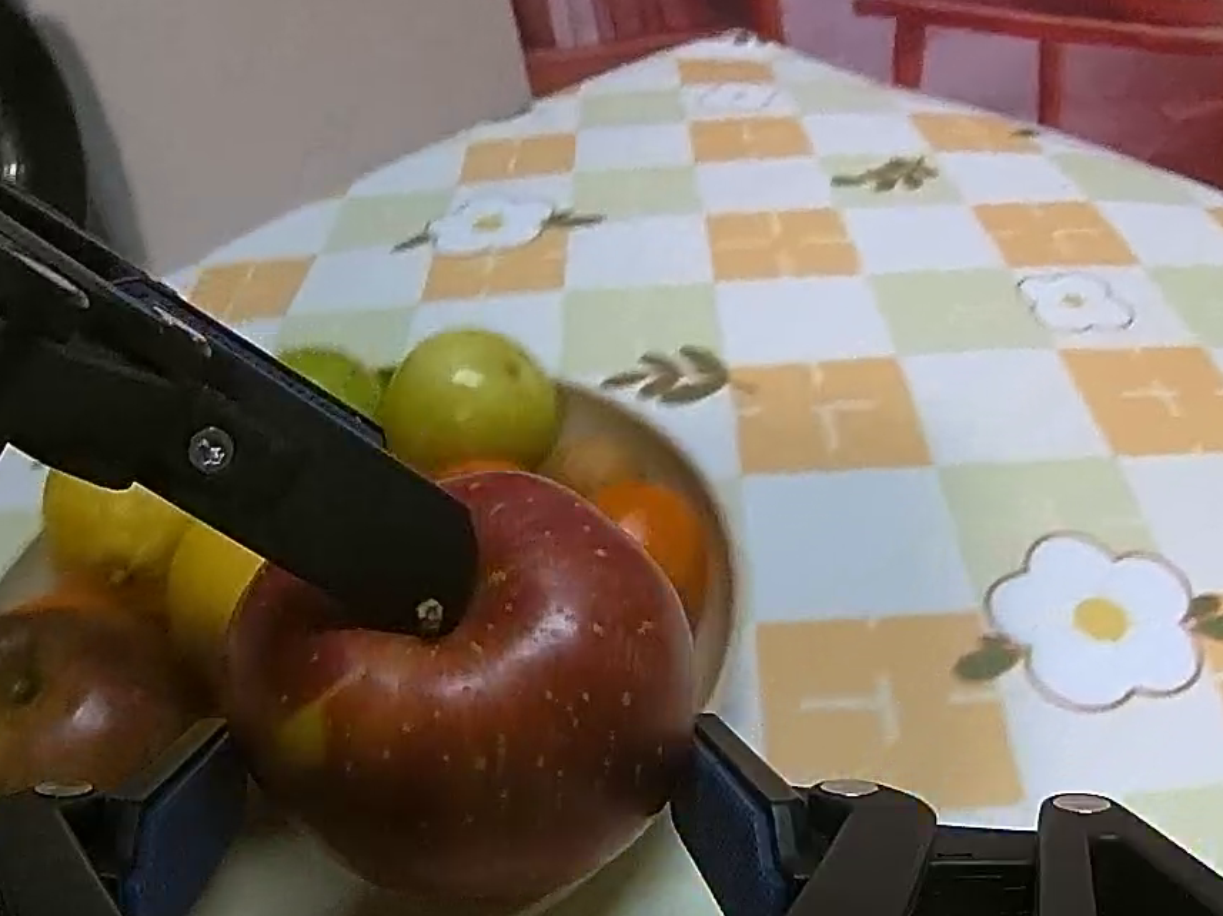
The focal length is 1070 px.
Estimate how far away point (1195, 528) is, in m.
0.232
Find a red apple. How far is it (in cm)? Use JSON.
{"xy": [487, 761], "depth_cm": 11.6}
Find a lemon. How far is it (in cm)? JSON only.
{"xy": [122, 535], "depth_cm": 24.9}
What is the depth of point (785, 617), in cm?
24.5
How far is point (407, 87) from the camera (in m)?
1.156
